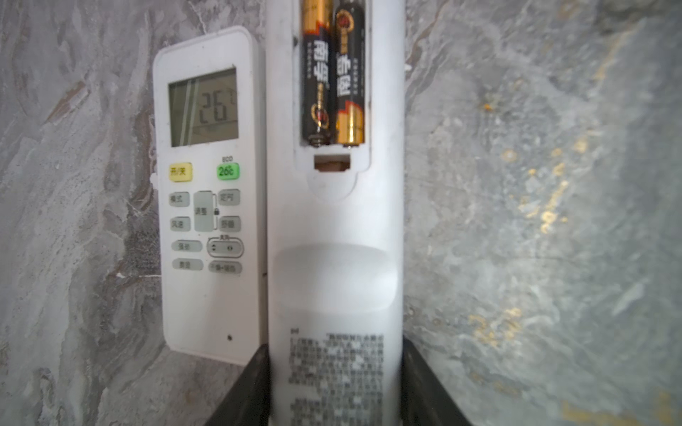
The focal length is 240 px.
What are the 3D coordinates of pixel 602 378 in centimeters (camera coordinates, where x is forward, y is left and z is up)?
(7.7, -8.7, -4.8)

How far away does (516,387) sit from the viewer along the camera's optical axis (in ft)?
0.275

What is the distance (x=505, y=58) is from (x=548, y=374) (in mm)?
102

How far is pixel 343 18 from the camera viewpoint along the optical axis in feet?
0.254

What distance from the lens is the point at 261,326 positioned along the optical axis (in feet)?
0.336

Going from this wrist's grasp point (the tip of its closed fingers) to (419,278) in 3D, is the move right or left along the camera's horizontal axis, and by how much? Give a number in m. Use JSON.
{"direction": "right", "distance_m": 0.034}

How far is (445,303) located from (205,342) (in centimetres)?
10.6

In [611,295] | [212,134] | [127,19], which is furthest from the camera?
[127,19]

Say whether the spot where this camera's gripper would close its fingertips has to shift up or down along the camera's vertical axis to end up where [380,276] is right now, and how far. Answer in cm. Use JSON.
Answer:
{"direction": "up", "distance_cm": 3.4}

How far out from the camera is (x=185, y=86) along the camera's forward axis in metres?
0.105

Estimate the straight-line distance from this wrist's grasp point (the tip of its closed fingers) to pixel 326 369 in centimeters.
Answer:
1.4

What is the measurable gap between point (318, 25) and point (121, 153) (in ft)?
0.460

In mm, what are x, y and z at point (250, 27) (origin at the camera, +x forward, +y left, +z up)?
(112, 39, 84)

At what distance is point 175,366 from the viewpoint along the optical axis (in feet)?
0.450

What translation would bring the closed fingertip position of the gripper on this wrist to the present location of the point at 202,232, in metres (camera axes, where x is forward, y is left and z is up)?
(0.013, 0.058, 0.045)

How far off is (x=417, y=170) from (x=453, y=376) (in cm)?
7.3

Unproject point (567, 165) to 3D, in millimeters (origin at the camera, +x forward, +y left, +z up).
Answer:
(78, -77, 17)

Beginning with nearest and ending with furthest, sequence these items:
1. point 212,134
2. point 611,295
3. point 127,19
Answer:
point 611,295
point 212,134
point 127,19

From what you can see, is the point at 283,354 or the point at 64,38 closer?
the point at 283,354

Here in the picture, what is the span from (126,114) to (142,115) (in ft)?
0.044

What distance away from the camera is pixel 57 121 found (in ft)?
0.529

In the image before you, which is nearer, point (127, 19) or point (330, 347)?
point (330, 347)

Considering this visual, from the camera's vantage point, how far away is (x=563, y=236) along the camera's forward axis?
0.079 m

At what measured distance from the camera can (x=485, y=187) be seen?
0.279 ft

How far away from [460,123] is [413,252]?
4.7 centimetres

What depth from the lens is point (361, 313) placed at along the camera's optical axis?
79 millimetres

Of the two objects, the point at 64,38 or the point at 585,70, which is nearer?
the point at 585,70
